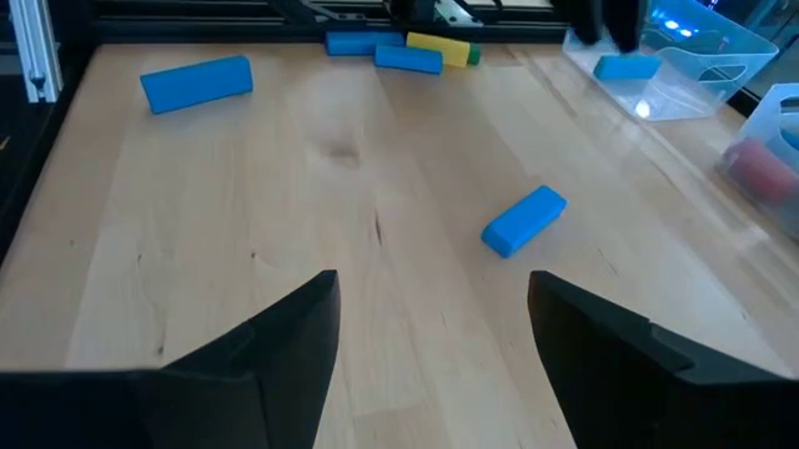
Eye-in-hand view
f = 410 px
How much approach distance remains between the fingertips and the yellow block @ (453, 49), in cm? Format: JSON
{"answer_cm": 41.1}
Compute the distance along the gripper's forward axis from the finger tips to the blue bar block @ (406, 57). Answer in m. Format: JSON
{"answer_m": 0.388}
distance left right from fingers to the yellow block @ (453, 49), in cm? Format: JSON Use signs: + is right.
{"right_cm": 5.3}
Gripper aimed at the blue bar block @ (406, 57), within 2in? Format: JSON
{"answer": false}
